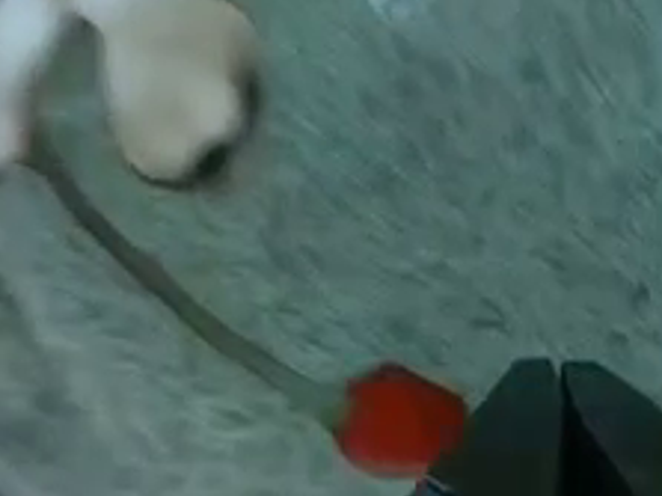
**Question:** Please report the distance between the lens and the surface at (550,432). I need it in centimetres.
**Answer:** The surface at (550,432) appears at a camera distance of 8.3 centimetres.

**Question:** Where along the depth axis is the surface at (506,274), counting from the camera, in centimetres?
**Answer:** The z-distance from the camera to the surface at (506,274) is 14.7 centimetres.

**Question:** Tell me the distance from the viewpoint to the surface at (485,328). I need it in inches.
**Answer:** The surface at (485,328) lies at roughly 5.8 inches from the camera.

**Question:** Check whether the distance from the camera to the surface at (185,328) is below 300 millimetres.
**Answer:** yep

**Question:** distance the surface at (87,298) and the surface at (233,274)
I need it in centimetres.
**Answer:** Going straight from the surface at (87,298) to the surface at (233,274) covers 2.4 centimetres.

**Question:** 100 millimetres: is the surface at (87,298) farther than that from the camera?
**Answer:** yep

